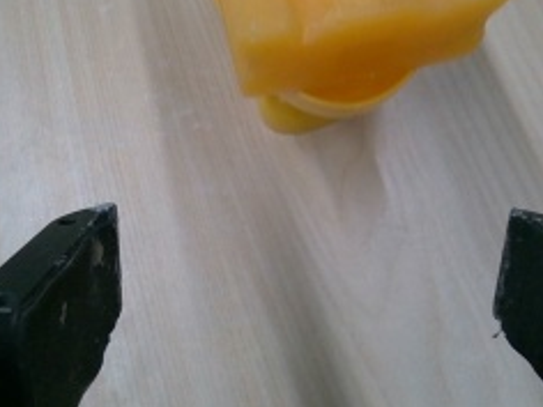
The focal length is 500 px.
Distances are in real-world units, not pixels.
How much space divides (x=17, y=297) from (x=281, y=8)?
8.9 cm

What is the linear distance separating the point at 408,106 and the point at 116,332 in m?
0.14

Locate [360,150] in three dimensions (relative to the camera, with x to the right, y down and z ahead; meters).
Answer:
(0.035, -0.021, 0.201)

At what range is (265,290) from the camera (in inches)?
7.28

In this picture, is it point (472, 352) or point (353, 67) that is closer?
point (353, 67)

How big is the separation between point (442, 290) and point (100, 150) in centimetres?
14.4

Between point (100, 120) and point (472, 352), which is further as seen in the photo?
point (100, 120)

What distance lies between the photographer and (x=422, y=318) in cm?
18.2

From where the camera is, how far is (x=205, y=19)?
0.722ft

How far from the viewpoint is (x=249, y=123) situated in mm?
205

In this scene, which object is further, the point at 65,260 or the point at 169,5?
the point at 169,5

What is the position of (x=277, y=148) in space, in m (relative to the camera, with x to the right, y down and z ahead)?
(0.002, -0.022, 0.201)

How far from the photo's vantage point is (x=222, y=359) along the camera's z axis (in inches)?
7.00

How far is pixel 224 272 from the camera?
0.613 ft

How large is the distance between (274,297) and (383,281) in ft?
0.13

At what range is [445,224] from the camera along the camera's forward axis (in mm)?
192

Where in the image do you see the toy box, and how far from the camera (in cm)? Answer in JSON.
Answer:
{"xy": [353, 8], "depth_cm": 11.9}

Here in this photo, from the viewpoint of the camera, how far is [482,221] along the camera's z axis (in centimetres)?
19.2
